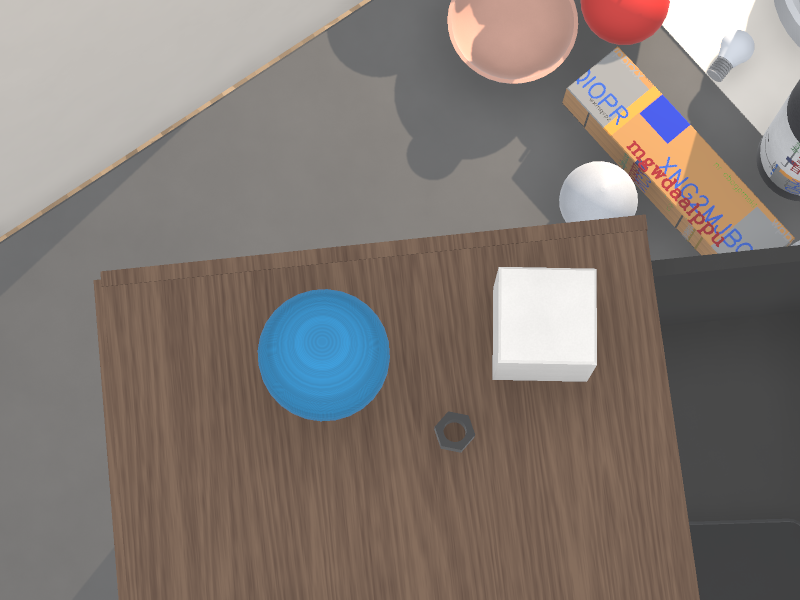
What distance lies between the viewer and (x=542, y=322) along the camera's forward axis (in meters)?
0.841

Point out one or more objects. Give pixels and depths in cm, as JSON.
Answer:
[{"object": "ball", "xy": [597, 193], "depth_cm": 137.6}, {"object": "bowl", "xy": [513, 36], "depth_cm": 145.7}]

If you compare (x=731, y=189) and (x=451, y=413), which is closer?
(x=451, y=413)

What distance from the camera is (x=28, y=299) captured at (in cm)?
141.1

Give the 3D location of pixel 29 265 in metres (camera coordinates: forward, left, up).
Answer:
(1.417, 0.271, 0.025)

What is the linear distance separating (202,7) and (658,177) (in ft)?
2.799

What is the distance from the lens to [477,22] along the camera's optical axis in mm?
1458

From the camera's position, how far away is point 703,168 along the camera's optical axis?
1.402 m

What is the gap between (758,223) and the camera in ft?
4.571

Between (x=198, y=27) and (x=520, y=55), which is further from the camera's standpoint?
(x=198, y=27)

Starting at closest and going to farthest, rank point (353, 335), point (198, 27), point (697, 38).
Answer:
point (353, 335) → point (697, 38) → point (198, 27)

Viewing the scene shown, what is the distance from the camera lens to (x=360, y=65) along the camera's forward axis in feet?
4.771

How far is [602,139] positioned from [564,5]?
0.106 meters

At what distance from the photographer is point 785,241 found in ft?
4.562

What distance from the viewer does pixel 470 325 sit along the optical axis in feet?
2.901

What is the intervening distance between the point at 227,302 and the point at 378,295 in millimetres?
69

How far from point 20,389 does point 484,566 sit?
62.2cm

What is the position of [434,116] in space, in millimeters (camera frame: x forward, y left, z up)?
(1446, -26, 137)
